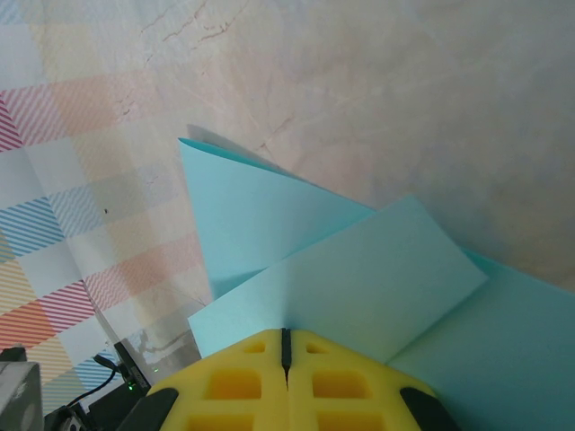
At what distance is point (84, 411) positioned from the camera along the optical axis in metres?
0.437

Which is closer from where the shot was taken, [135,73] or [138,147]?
[135,73]

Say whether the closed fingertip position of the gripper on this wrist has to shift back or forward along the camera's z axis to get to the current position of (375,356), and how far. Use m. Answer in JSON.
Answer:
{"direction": "back", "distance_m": 0.022}

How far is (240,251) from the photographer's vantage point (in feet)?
0.322

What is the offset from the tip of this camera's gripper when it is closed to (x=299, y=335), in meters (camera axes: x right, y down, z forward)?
(0.002, -0.007, -0.008)

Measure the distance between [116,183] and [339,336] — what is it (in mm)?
149

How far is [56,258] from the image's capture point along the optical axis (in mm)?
633

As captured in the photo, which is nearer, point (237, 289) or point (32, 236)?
point (237, 289)

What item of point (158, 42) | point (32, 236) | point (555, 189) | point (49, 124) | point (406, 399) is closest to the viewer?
point (555, 189)

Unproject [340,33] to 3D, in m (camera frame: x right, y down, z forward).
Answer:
(0.008, -0.026, 0.050)

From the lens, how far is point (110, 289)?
0.365 metres

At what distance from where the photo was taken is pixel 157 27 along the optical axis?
8.8 cm

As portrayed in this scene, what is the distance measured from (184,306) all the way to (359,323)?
0.121 m

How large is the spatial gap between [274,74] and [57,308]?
754 millimetres

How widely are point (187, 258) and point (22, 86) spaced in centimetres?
27.8

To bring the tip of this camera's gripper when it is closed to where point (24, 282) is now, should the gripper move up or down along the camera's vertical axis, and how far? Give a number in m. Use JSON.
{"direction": "down", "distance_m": 0.080}

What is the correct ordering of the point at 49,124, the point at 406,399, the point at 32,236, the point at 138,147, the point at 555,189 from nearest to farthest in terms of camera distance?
1. the point at 555,189
2. the point at 406,399
3. the point at 138,147
4. the point at 49,124
5. the point at 32,236

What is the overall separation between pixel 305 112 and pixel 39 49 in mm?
213

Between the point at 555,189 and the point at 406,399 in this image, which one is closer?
the point at 555,189

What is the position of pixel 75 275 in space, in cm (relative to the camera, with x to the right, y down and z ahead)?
(-39.3, 11.1, 66.2)

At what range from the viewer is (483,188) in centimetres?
4.3

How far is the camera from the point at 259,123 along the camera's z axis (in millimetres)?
71

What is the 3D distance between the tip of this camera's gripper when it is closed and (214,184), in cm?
4.8

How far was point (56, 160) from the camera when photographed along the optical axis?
31.8 cm

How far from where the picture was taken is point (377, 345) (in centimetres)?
6.8

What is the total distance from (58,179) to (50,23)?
9.12 inches

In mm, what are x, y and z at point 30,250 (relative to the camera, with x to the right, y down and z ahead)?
(-438, 59, 605)
